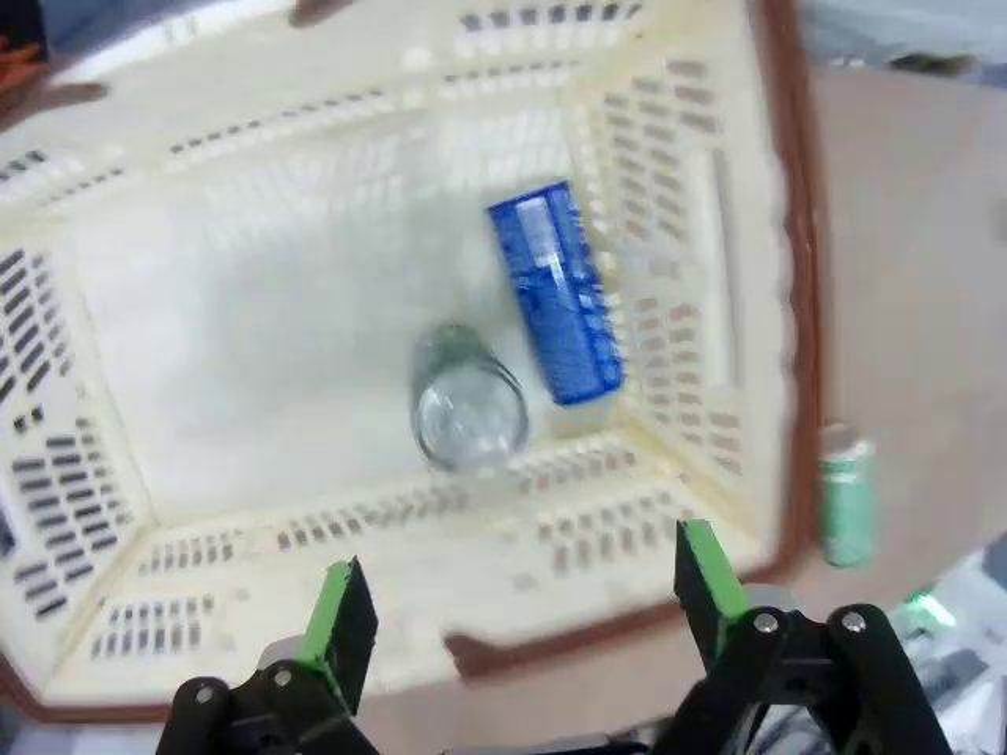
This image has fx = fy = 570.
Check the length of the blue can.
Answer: 12.8 cm
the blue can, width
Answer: 4.9 cm
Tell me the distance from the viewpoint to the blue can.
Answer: 31.5 cm
